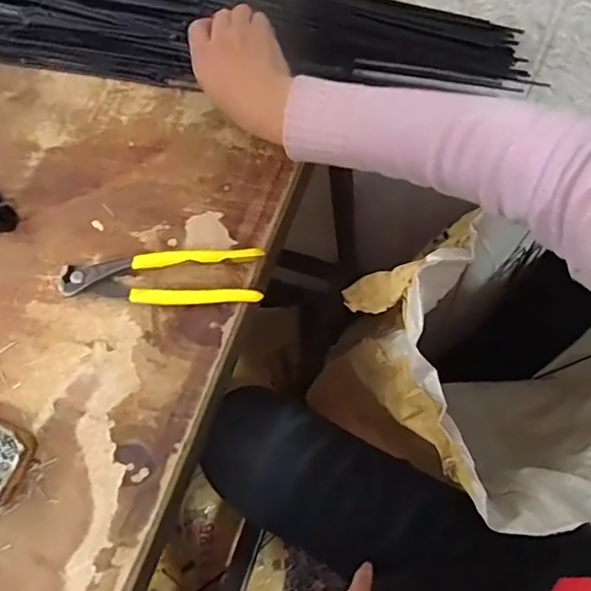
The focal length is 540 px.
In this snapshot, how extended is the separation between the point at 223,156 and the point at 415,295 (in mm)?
220

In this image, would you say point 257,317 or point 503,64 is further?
point 257,317

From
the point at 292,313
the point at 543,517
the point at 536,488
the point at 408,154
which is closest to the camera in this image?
the point at 408,154

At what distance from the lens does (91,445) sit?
432mm

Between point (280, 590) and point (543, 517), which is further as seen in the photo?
point (280, 590)

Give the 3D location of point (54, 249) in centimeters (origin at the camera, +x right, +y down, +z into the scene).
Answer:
(-20.9, -4.0, 49.9)

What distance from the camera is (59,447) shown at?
0.43 m

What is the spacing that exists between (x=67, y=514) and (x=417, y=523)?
28.1cm

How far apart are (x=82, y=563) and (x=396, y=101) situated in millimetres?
402

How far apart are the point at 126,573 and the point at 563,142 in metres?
0.43

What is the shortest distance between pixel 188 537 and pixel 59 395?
2.413 ft

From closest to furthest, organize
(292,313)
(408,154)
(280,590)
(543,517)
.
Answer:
(408,154) < (543,517) < (280,590) < (292,313)

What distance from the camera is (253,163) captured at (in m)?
0.51

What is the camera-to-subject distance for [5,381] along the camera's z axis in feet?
1.50

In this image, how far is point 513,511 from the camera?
49.3 cm

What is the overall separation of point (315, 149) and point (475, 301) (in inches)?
21.12

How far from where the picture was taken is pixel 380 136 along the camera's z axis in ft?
1.33

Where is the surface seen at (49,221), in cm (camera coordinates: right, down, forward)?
(-21.7, -6.5, 50.9)

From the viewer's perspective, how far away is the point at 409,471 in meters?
0.48

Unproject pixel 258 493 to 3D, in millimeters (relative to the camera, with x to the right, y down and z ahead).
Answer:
(-30, 168, 462)

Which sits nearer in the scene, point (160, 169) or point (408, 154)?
point (408, 154)

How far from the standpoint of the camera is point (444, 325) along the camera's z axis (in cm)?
91.3

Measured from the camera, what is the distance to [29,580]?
402 mm
